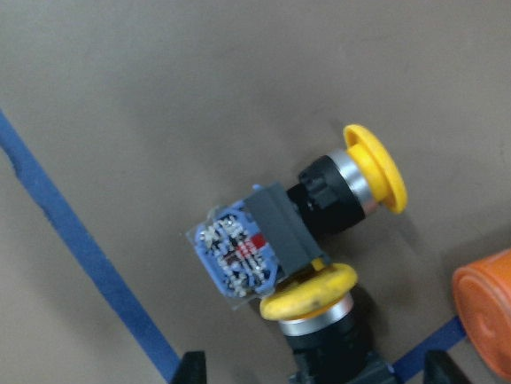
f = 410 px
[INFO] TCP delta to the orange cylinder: 6 cm right, then 3 cm up, then 2 cm back
